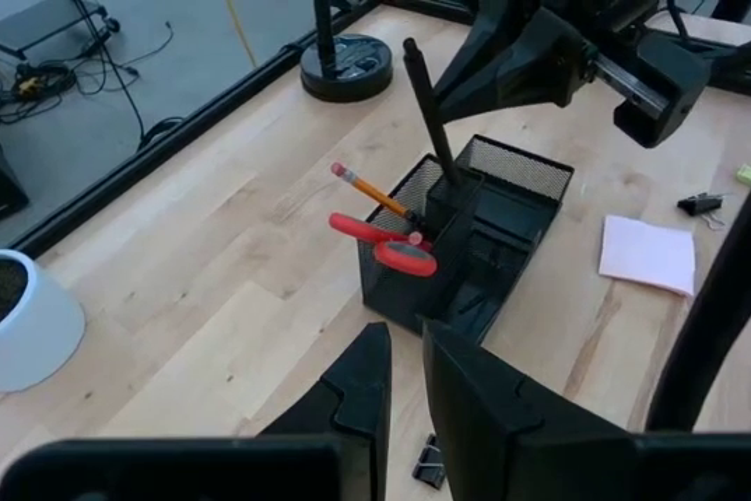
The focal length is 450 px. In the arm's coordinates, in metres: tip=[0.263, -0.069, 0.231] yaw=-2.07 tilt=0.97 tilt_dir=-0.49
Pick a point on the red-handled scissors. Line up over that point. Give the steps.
Red-handled scissors: at (403, 249)
Going straight down, the gripper lands at: (381, 495)
Error right in the image: about 0.014 m
Error up in the image: about 0.109 m
Image right, in the arm's axes = (cos(yaw), sin(yaw)) = (cos(-2.07), sin(-2.07)) = (-0.479, -0.878)
Image up, in the arm's axes = (-sin(yaw), cos(yaw)) = (0.878, -0.479)
Move = error right * image right + error up * image up = 0.014 * (-0.479, -0.878) + 0.109 * (0.878, -0.479) = (0.089, -0.065) m
Goal = tip + move = (0.263, -0.069) + (0.089, -0.065) = (0.352, -0.134) m
Length of the move = sqrt(0.089^2 + (-0.065)^2) = 0.110 m
Lined up before the move (within 0.02 m)? 0.110 >= 0.02, so no
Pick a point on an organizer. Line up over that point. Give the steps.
Organizer: at (481, 242)
Going straight down, the gripper lands at: (381, 495)
Error right in the image: about 0.097 m
Error up in the image: about 0.202 m
Image right, in the arm's axes = (cos(yaw), sin(yaw)) = (cos(-2.07), sin(-2.07)) = (-0.479, -0.878)
Image up, in the arm's axes = (-sin(yaw), cos(yaw)) = (0.878, -0.479)
Move = error right * image right + error up * image up = 0.097 * (-0.479, -0.878) + 0.202 * (0.878, -0.479) = (0.131, -0.182) m
Goal = tip + move = (0.263, -0.069) + (0.131, -0.182) = (0.394, -0.251) m
Length of the move = sqrt(0.131^2 + (-0.182)^2) = 0.224 m
Lined up before the move (within 0.02 m)? 0.224 >= 0.02, so no
